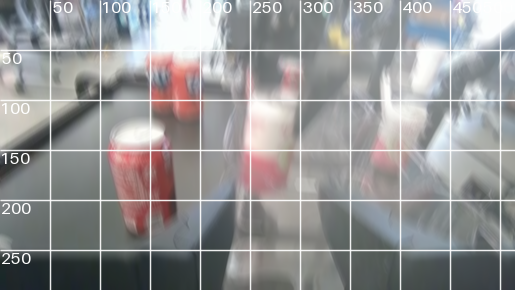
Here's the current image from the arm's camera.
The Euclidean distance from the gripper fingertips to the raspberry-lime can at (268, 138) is 6.6 inches.
